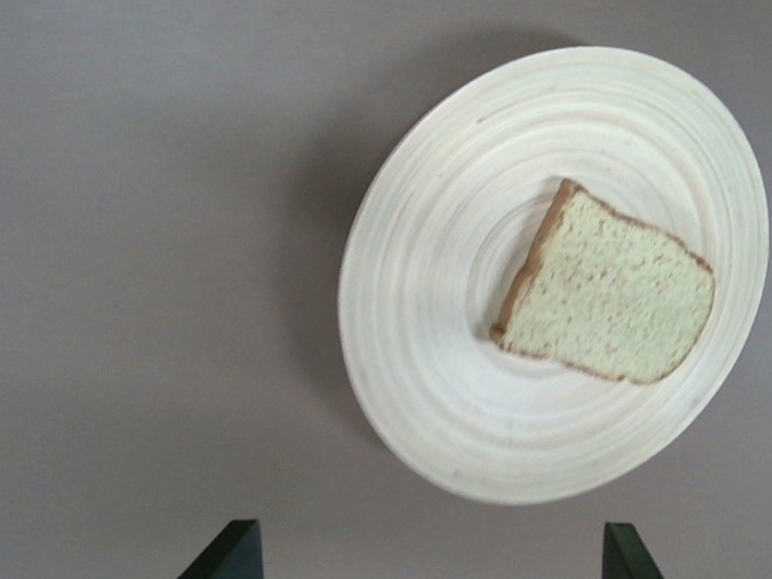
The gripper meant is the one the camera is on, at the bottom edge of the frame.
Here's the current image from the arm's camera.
Q1. Tool tip moves 20 inches along its heading. Still short of the plate seen at (498, 427) afterwards?
(A) No
(B) Yes
A1. A

Q2. How much reach is still needed along the approach axis to get level with the bread seen at (608, 299)?
(A) 5.6 inches
(B) 16.8 inches
(C) 9.7 inches
(D) 3.2 inches
A2. C

Q3. Which way to the plate seen at (498, 427) from the tool tip, left or right?
(A) right
(B) left
A3. A

Q4. Compute the x-y correction (end-effector frame, no approach) needed to point the gripper at the bread seen at (608, 299).
(A) right: 4.2 inches, then down: 2.6 inches
(B) right: 4.2 inches, then up: 2.6 inches
(C) left: 4.2 inches, then down: 2.6 inches
(D) left: 4.2 inches, then up: 2.6 inches
A4. B

